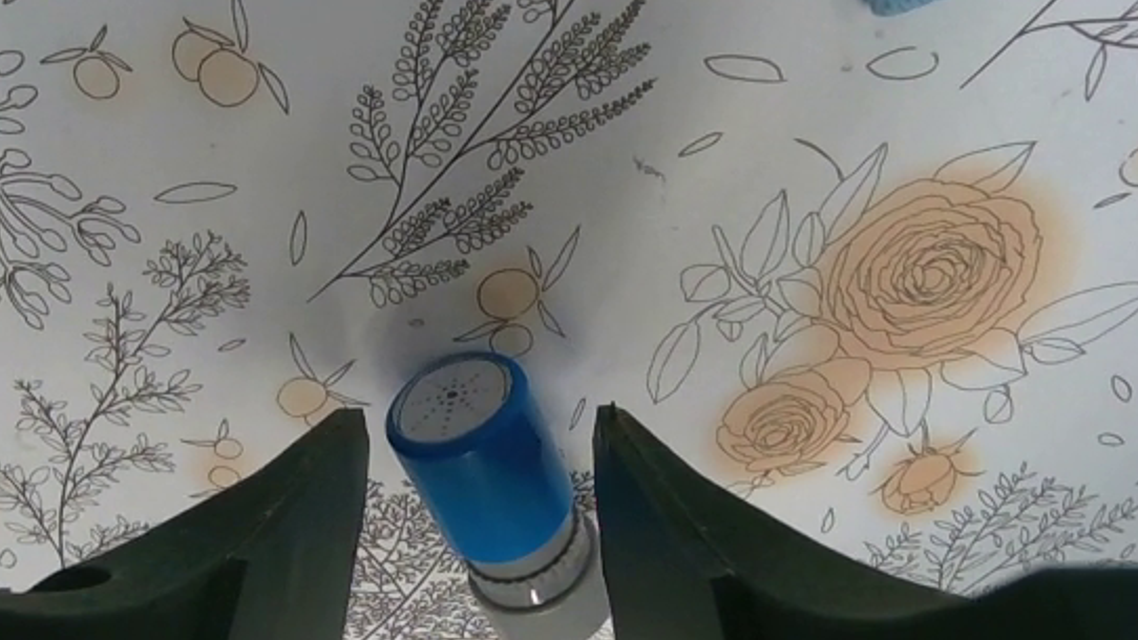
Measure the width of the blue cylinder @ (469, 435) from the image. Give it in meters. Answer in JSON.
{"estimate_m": 0.025}
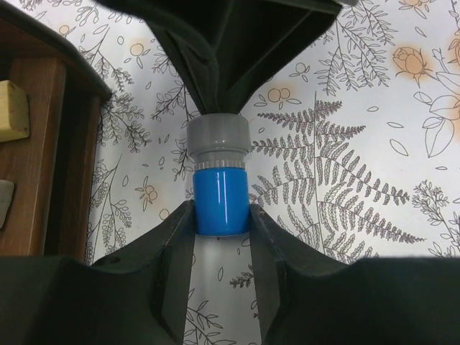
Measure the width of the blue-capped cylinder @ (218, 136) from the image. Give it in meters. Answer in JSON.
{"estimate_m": 0.026}
